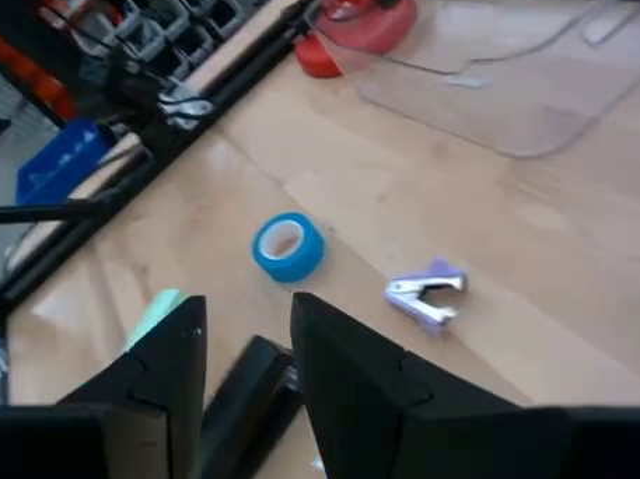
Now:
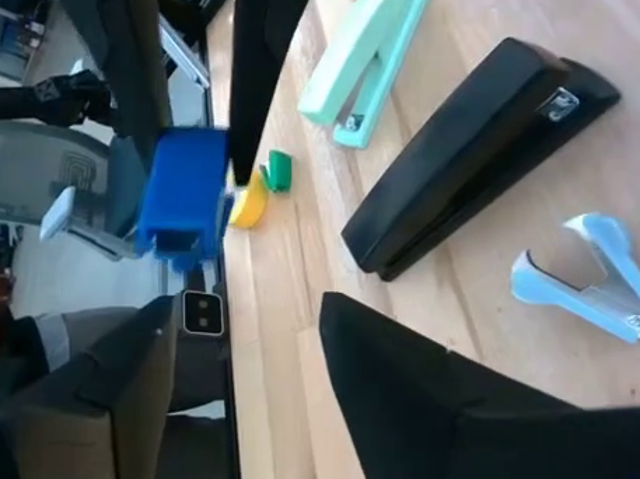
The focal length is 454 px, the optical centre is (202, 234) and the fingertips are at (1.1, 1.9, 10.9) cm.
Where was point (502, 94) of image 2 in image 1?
[256, 375]
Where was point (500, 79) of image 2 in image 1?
[254, 366]
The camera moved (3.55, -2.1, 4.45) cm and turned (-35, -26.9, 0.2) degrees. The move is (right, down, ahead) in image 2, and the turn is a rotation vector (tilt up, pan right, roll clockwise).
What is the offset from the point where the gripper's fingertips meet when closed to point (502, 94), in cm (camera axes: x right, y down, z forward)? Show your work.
Same point in image 1: (256, 375)
Lens distortion: small, but there's too little parallax to triangulate reliably
Depth by eye ≈ 21.2 cm
Right of the camera ≈ 14.2 cm
Down from the camera ≈ -6.6 cm
From the fingertips = (right, down, depth) - fingertips = (14.2, -6.6, 21.2) - (1.1, 1.9, 10.9) = (13.1, -8.5, 10.3) cm
Between the fingers? no
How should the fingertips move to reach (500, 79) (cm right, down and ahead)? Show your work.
Same point in image 1: (254, 366)
Lens distortion: small, but there's too little parallax to triangulate reliably
Depth by eye ≈ 21.3 cm
Right of the camera ≈ 14.2 cm
Down from the camera ≈ -7.4 cm
From the fingertips = (right, down, depth) - fingertips = (14.2, -7.4, 21.3) - (1.1, 1.9, 10.9) = (13.1, -9.3, 10.4) cm
Between the fingers? no
